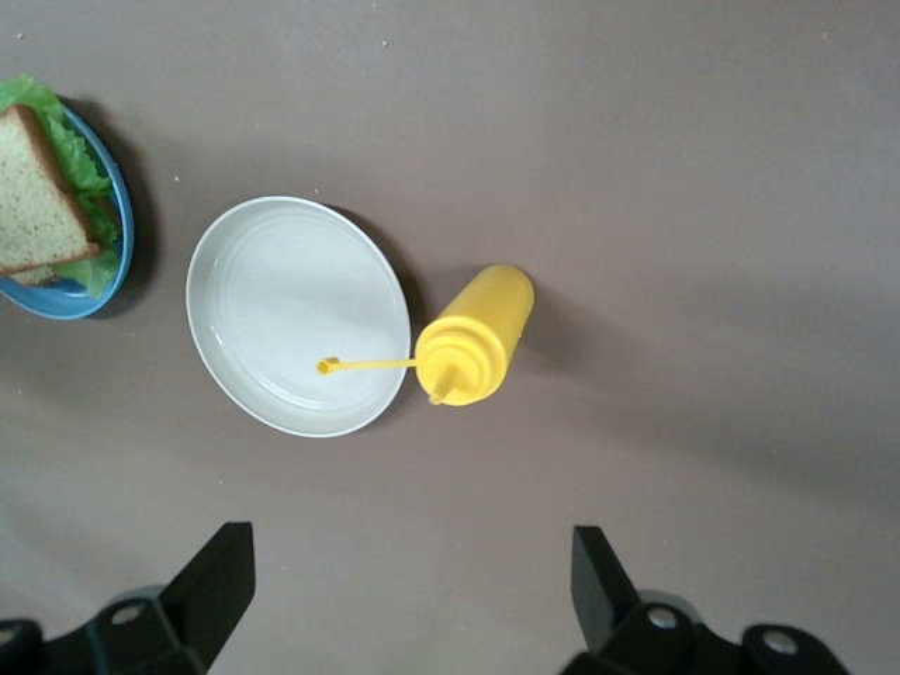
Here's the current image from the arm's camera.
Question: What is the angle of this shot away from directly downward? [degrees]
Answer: 24

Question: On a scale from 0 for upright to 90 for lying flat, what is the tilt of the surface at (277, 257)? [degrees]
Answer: 85

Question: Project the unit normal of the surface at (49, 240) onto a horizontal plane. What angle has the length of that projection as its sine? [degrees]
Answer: 6

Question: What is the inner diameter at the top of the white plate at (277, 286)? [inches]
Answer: 7

